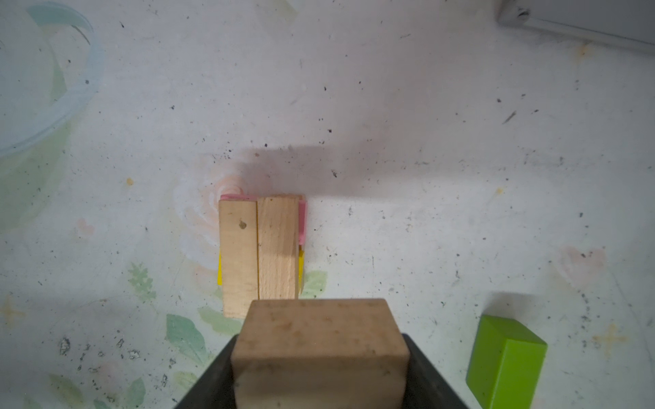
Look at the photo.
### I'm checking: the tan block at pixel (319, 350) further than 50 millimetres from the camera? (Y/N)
Y

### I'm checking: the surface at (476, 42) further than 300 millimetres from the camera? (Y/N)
N

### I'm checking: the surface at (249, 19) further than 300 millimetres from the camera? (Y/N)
N

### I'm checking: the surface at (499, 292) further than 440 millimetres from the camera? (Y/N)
N

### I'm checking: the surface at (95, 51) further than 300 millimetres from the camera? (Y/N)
N

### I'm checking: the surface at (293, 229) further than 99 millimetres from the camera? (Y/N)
Y

